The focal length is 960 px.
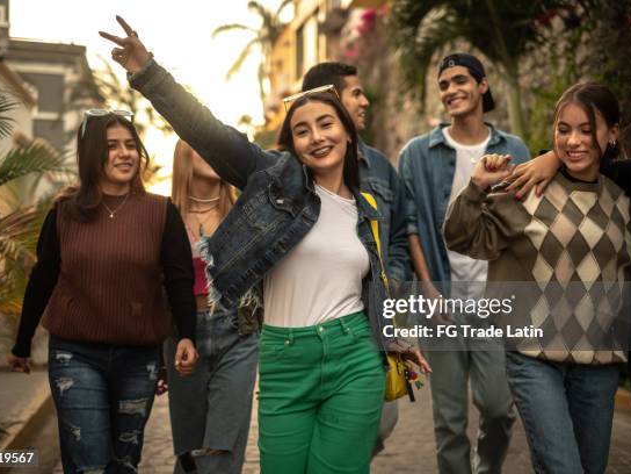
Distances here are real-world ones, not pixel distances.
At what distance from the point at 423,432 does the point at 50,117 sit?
27715 millimetres

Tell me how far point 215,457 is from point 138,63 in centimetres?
212

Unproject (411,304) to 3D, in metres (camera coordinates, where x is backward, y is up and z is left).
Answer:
(-4.83, -0.34, -0.48)

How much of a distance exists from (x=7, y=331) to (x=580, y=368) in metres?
6.84

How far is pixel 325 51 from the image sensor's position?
1266 inches

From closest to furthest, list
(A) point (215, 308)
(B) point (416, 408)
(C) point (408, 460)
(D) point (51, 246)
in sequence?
(A) point (215, 308)
(D) point (51, 246)
(C) point (408, 460)
(B) point (416, 408)

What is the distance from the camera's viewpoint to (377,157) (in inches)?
194

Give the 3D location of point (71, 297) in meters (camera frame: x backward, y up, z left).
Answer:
(-4.07, -0.26, 1.04)

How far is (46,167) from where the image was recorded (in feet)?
22.0

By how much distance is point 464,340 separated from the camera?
4.91 meters

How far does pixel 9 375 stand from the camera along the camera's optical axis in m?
9.69

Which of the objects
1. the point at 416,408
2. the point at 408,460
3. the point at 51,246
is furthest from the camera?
the point at 416,408

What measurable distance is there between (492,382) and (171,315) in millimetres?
1637

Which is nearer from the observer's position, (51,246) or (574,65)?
(51,246)

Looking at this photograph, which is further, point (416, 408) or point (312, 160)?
point (416, 408)

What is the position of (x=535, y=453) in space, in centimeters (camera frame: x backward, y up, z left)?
(-365, -82, -83)

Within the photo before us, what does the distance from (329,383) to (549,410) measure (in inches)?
33.6

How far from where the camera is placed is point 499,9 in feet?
35.0

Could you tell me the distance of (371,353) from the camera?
3497 millimetres

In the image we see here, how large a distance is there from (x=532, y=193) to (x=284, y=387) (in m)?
1.26

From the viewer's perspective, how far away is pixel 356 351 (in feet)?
11.3

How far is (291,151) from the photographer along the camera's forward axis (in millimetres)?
3667
